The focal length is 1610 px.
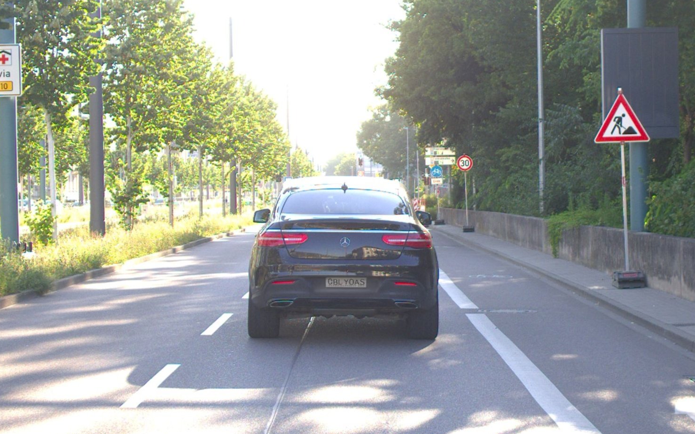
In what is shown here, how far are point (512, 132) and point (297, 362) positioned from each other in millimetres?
42643

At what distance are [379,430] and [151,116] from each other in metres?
33.1

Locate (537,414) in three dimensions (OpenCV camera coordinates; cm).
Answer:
(140, 144, 1179)

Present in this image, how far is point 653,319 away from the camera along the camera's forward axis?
19.4 m

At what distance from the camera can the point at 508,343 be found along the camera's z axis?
17151 millimetres

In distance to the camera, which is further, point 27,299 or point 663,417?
point 27,299

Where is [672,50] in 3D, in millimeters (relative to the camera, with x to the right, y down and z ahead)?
(5598, -2842, 27694)

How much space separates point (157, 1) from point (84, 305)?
21.4 m

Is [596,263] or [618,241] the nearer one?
[618,241]

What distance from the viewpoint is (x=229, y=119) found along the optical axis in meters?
62.1

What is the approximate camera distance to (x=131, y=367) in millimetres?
14598

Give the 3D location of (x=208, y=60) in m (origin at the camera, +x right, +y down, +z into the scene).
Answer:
(-4.52, -5.05, 52.53)

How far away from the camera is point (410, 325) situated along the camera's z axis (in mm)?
16664

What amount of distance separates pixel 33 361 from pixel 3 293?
6.91 m

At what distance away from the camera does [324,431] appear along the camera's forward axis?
35.4 feet

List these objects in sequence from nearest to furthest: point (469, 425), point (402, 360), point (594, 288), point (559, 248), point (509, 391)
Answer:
point (469, 425), point (509, 391), point (402, 360), point (594, 288), point (559, 248)

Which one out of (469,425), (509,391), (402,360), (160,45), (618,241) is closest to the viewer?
(469,425)

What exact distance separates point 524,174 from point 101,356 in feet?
138

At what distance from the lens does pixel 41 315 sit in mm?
20308

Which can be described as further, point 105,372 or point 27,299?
point 27,299

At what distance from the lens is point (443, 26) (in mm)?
53652

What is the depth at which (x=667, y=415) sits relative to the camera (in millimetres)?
11690

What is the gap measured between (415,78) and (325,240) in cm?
5996
